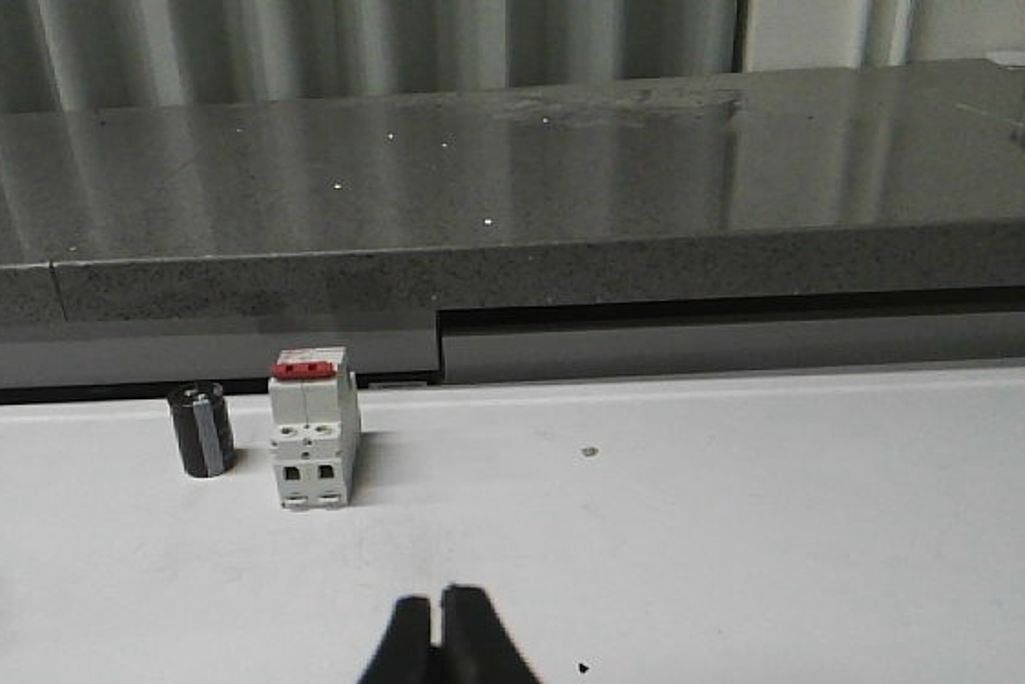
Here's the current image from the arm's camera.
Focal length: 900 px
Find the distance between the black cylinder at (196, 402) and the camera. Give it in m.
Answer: 0.480 m
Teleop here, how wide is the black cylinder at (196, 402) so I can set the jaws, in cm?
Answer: 2.8 cm
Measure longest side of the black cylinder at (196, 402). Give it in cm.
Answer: 5.1 cm
